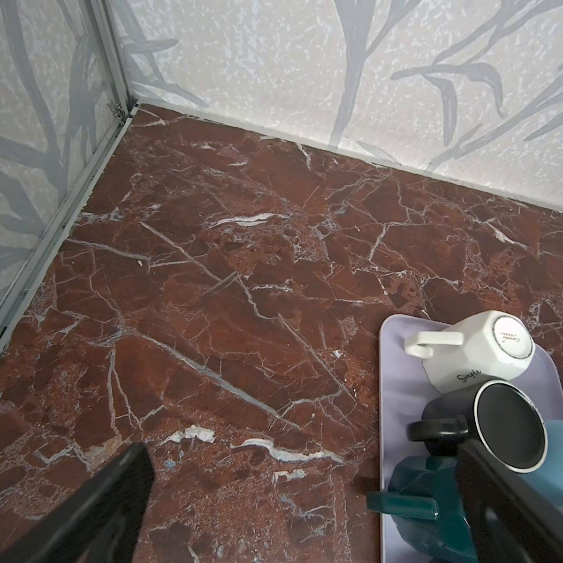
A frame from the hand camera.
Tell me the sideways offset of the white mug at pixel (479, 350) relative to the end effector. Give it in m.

right 0.193 meters

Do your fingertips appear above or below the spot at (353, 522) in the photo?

above

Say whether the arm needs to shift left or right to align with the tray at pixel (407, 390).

right

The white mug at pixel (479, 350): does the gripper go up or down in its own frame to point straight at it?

down

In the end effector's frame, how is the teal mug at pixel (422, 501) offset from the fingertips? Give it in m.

right 0.107 meters, down 0.201 meters and forward 0.105 meters

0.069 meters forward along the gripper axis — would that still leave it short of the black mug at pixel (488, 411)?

yes

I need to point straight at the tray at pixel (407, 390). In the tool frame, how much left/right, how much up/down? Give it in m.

right 0.136 meters and down 0.212 meters

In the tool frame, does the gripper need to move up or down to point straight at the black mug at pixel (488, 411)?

down

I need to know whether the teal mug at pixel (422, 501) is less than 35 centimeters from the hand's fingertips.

yes

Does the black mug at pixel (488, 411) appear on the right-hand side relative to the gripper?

yes

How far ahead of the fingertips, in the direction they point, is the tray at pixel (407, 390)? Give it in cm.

24.1 centimeters

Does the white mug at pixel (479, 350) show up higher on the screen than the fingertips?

yes

